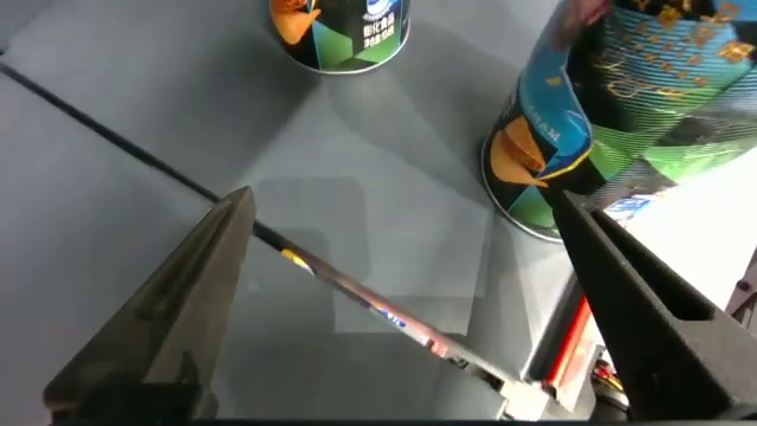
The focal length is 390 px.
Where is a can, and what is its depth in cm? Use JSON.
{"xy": [343, 36], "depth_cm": 16.8}
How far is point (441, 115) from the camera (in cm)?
17.8
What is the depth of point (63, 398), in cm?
6.0
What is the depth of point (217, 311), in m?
0.093
